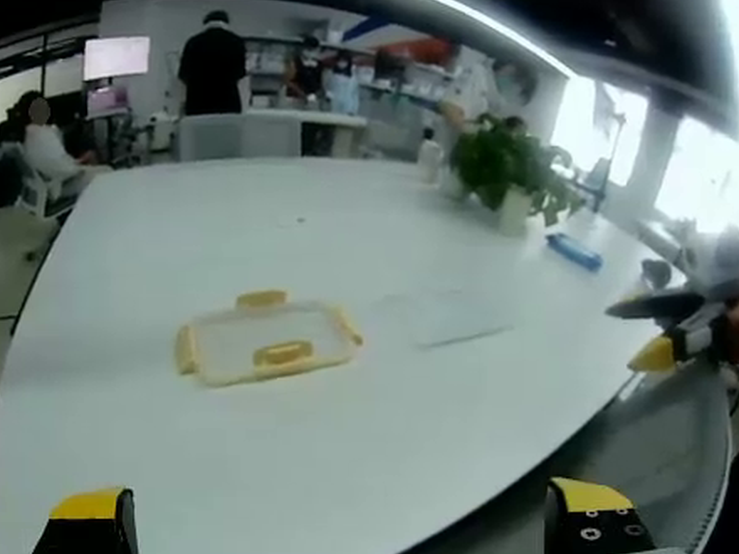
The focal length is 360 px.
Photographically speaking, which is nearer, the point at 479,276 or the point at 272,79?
the point at 479,276

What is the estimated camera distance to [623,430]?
35.6 cm

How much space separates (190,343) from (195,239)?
29.4 cm

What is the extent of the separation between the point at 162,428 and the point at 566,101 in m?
6.521

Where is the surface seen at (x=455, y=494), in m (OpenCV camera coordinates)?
(0.079, 0.184, 0.259)

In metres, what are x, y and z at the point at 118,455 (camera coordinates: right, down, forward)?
(-0.213, 0.146, 0.218)

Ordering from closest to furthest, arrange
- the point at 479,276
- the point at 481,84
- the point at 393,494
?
the point at 393,494
the point at 479,276
the point at 481,84

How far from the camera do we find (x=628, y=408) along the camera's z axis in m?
0.398

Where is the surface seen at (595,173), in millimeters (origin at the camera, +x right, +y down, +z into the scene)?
(1527, -745, 1990)

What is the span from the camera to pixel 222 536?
0.189 metres

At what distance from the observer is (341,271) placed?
1.816ft

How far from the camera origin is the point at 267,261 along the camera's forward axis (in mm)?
544

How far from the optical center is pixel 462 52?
469.2 centimetres

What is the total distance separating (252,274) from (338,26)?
499.1cm

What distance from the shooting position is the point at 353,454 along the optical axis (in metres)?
0.280

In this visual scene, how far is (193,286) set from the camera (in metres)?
0.451

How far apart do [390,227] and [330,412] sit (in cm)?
50.9

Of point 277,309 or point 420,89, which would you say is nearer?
point 277,309

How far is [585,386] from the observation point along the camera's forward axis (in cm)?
41.7

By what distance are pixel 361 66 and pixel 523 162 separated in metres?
4.165

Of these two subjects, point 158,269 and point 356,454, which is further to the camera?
point 158,269

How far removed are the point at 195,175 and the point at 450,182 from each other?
0.772 meters

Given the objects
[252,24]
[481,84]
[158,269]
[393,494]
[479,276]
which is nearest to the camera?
[393,494]
